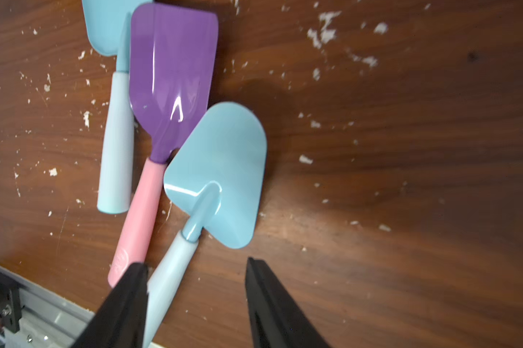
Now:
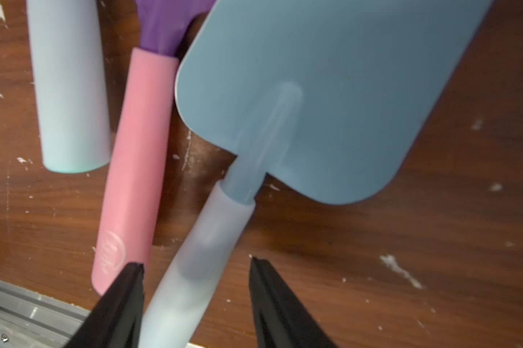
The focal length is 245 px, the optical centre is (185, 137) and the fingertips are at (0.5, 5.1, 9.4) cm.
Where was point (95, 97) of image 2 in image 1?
[126, 178]
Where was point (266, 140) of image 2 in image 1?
[202, 210]
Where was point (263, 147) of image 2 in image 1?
[202, 213]
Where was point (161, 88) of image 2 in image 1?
[157, 178]
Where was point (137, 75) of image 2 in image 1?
[147, 170]
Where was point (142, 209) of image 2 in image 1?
[140, 239]
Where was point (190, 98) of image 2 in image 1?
[171, 184]
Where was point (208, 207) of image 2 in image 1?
[174, 242]
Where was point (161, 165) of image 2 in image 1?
[154, 217]
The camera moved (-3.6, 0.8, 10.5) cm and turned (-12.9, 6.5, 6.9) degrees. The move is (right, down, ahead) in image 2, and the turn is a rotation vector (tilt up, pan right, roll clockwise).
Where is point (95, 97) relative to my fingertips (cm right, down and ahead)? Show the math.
Match in image 1: (126, 178)
Lens distortion: small, but non-square pixels can throw off triangulation
Depth by eye ~ 9.8 cm
Right of the camera = (x - centre x) * depth / focal length = (95 - 185) * 9.8 / 245 = -3.6 cm
Down from the camera = (y - centre y) * depth / focal length = (97 - 137) * 9.8 / 245 = -1.6 cm
Offset = (right, down, depth) - fingertips = (-3.6, -1.6, 9.8) - (0.5, 5.1, 9.4) = (-4.1, -6.7, 0.4) cm
If I closed now, would that point be between the fingertips? no
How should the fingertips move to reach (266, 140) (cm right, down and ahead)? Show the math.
Match in image 1: (202, 210)
Lens distortion: small
With the camera's turn undone = (202, 210) rotated by (12.9, -6.5, -6.9) degrees = (179, 152)
Disparity in x = 179 - 266 = -87 px
Pixels from centre = 179 - 185 = -6 px
Depth = (focal length * move right - pixels from centre * move ahead) / disparity = (245 * (-3.6) - (-6) * 10.5) / (-87) = (-882 - (-63)) / (-87) = -819 / (-87) = 9.4 cm
Right of the camera = (x - centre x) * depth / focal length = (266 - 185) * 9.4 / 245 = 3.1 cm
Down from the camera = (y - centre y) * depth / focal length = (140 - 137) * 9.4 / 245 = 0.1 cm
Offset = (right, down, depth) - fingertips = (3.1, 0.1, 9.4) - (0.5, 5.1, 9.4) = (2.6, -5.0, 0.0) cm
If I closed now, would that point be between the fingertips? no
